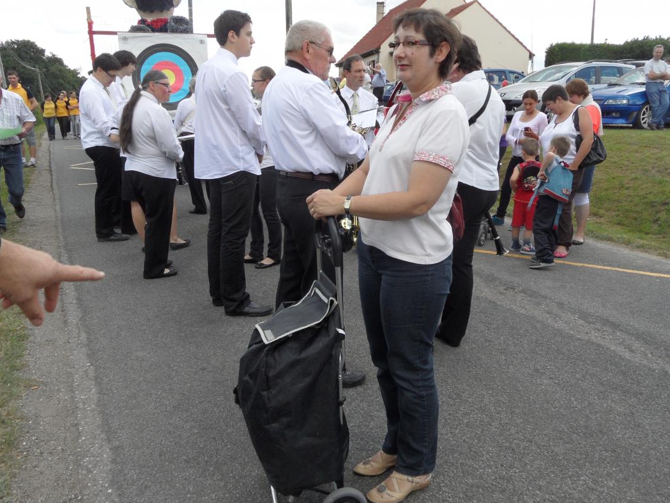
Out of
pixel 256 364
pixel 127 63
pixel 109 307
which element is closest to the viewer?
pixel 256 364

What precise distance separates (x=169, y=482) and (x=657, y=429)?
2.52 m

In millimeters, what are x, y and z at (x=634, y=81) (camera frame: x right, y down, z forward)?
(7345, -4178, 12687)

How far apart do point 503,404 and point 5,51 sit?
81.9 metres

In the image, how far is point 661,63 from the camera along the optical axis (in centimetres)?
1134

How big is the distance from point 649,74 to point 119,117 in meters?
11.0

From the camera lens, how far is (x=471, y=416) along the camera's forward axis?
2921mm

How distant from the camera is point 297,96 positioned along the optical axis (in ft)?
10.4

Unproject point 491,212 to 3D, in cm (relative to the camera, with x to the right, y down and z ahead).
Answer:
(246, -61, 821)

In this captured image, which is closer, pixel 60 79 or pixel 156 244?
pixel 156 244

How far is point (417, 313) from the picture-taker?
6.79 feet

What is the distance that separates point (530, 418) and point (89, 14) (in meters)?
12.2

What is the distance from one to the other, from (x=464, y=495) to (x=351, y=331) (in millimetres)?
1820

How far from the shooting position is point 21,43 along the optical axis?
75824 millimetres

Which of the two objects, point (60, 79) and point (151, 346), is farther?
point (60, 79)

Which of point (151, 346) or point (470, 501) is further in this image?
point (151, 346)

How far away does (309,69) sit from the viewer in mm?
3330

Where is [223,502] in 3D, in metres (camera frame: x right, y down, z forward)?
(-0.49, 1.09, 2.31)

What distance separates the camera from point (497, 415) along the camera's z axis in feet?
9.59

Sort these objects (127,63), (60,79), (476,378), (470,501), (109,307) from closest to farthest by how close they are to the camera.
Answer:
(470,501)
(476,378)
(109,307)
(127,63)
(60,79)

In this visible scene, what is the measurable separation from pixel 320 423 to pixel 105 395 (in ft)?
5.88

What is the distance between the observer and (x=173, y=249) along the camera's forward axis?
640 cm

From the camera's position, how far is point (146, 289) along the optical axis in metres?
5.03
